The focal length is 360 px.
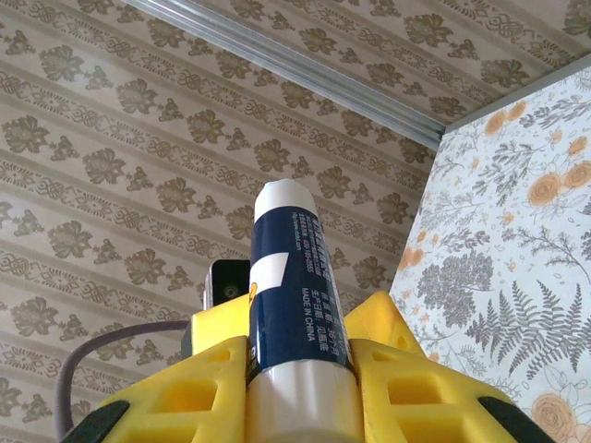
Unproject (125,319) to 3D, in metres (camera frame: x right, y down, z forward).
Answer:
(-0.308, 0.176, 0.638)

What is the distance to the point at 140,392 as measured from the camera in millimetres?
66

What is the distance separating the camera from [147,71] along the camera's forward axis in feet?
2.186

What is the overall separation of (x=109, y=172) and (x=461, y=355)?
630 millimetres

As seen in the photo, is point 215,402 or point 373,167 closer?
point 215,402

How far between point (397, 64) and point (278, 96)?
0.763ft

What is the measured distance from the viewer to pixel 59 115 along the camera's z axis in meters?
0.632

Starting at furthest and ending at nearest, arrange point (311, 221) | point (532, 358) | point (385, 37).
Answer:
point (385, 37) > point (532, 358) > point (311, 221)

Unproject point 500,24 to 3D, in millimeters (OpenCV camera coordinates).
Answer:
(264, -256, 464)

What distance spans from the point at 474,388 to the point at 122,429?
0.200 feet

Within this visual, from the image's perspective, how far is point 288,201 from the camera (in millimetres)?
121

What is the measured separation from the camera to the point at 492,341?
0.395m

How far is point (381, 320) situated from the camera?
13.4 cm

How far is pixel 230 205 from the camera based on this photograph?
0.686 meters

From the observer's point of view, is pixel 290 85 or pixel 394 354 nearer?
pixel 394 354

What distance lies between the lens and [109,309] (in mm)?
634

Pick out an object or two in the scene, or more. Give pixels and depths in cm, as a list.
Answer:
- tube [292, 276]: 9.2 cm

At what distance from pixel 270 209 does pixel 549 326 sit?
347mm
